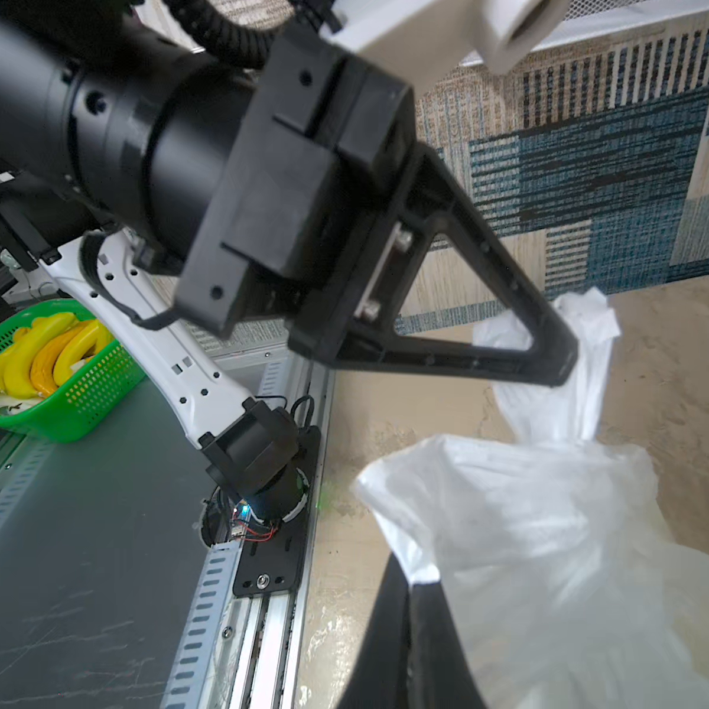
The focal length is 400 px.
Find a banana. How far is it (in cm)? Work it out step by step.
Pixel: (52, 326)
Edges: (12, 395), (57, 313)
Apparent span = sqrt((57 - 12)**2 + (395 - 313)**2) = 94 px
Real span ~ 15.0 cm
Distance from the camera = focal length * real span / apparent span = 400 * 15.0 / 94 = 63.8 cm
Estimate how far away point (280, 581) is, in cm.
42.0
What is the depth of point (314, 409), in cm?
59.2
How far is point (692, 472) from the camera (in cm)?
42.0
